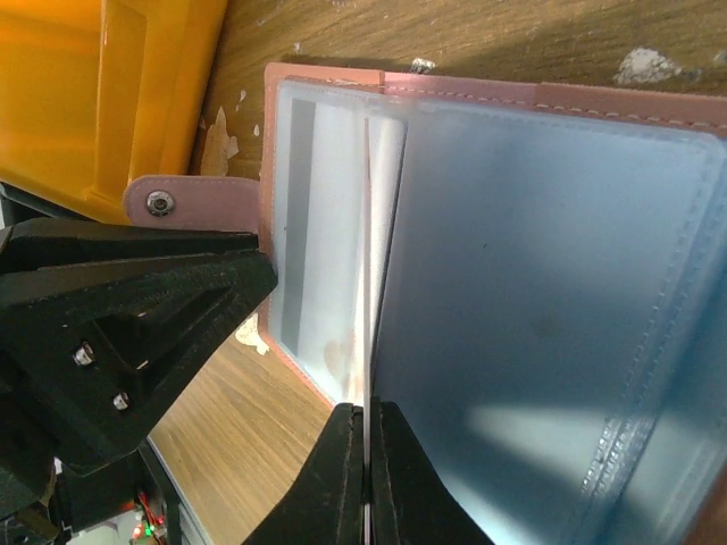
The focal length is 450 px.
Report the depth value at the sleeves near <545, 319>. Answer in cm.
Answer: about 8.0 centimeters
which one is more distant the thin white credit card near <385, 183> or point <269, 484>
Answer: point <269, 484>
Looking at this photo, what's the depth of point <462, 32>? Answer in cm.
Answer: about 9.4 centimeters
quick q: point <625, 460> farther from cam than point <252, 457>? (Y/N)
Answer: N
